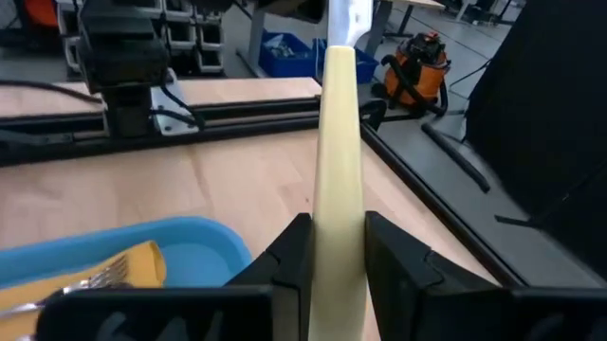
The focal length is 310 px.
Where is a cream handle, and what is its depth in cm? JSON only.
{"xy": [339, 162], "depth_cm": 10.8}
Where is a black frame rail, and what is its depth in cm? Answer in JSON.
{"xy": [237, 108], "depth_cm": 50.2}
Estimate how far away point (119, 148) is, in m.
0.388
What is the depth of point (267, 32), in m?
2.643
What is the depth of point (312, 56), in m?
2.572
